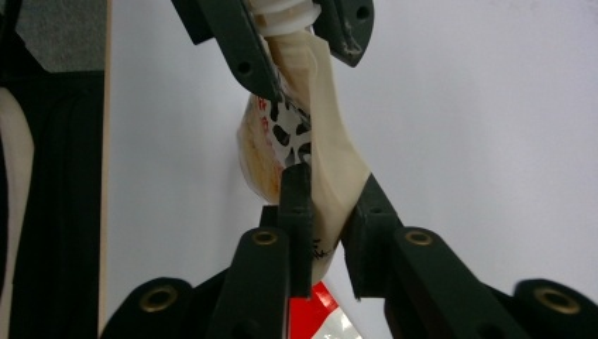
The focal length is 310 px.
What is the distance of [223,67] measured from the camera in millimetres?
255

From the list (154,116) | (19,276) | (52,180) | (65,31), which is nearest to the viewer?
(154,116)

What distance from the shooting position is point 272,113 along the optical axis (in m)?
0.111

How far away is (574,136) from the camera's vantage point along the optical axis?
0.964ft

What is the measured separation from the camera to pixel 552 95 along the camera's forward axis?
300mm

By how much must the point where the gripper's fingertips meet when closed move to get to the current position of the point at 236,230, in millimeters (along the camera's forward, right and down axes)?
(117, -55, 40)

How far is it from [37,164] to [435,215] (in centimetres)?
37.0

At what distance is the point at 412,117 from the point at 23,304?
1.230 feet

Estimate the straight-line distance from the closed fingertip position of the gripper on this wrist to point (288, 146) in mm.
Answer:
19

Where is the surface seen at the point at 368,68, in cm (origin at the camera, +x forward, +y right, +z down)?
(27.6, 6.3, -9.0)

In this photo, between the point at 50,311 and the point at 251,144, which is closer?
the point at 251,144

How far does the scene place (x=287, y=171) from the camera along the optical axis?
3.95 inches

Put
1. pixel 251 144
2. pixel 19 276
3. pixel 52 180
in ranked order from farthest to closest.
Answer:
pixel 52 180 > pixel 19 276 > pixel 251 144

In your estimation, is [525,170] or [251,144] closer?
[251,144]

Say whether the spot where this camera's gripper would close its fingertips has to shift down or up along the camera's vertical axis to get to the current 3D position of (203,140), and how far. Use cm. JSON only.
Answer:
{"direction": "up", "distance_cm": 2.9}

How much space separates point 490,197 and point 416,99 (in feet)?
0.351

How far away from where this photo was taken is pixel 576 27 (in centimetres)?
32.3

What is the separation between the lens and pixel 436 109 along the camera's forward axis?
0.910 feet

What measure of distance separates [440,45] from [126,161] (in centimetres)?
29.6

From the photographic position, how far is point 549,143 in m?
0.288

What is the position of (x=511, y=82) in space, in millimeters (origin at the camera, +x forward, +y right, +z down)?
(296, 208, -84)

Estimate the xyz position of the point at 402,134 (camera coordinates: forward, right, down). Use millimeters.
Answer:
(267, 91, -30)

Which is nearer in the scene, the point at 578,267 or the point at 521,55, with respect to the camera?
the point at 578,267

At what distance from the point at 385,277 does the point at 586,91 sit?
36.8 cm

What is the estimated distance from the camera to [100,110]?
33.9 centimetres

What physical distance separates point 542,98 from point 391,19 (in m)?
0.168

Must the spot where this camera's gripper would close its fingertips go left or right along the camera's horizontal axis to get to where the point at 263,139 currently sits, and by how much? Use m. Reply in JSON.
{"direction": "left", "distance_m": 0.024}
